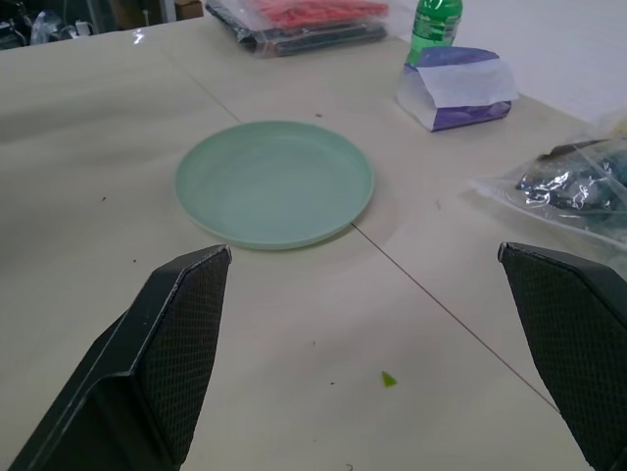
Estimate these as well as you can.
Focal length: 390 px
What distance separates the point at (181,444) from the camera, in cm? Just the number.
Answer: 7.0
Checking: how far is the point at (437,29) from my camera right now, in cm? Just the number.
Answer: 55.5
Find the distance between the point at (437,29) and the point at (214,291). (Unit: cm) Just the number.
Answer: 59.9
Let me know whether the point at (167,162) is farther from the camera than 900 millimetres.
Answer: no
